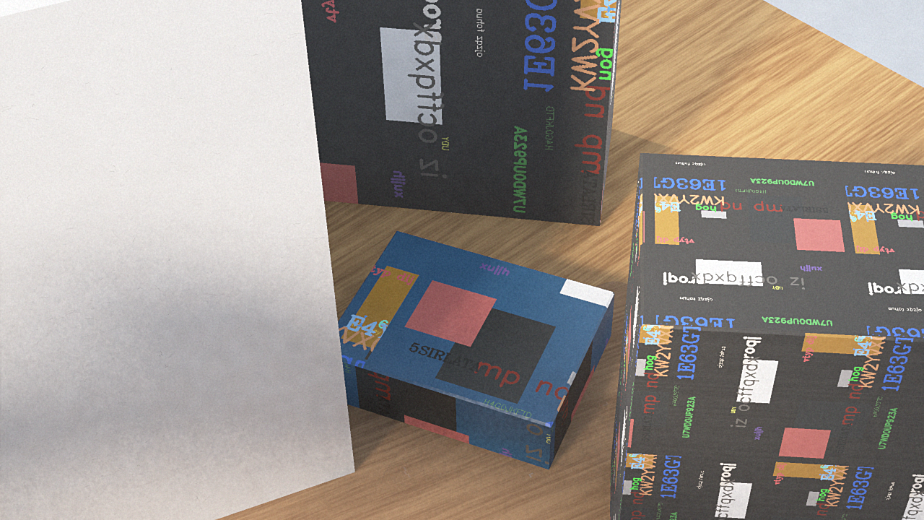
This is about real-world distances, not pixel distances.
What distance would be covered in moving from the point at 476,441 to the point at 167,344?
133 millimetres

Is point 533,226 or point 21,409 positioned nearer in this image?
point 21,409

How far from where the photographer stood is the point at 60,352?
421 mm

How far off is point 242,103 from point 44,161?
54 millimetres

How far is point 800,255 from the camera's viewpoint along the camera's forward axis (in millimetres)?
381

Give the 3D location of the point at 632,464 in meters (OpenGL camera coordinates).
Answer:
(0.048, -0.058, -0.406)

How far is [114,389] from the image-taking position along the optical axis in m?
0.440

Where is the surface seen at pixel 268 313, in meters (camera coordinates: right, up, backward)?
(-0.060, -0.017, -0.444)

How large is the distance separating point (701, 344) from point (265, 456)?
0.602 ft

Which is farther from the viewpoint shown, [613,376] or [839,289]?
[613,376]

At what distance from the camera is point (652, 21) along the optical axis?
0.708 meters

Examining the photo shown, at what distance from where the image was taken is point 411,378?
1.683 feet

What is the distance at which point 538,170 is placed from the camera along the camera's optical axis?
58.7 centimetres

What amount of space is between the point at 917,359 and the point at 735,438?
0.055 m

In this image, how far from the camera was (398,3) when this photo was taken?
1.768ft

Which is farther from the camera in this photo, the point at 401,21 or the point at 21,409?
the point at 401,21

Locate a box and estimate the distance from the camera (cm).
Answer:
(473, 347), 52.3 cm

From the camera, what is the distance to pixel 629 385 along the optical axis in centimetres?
41.0
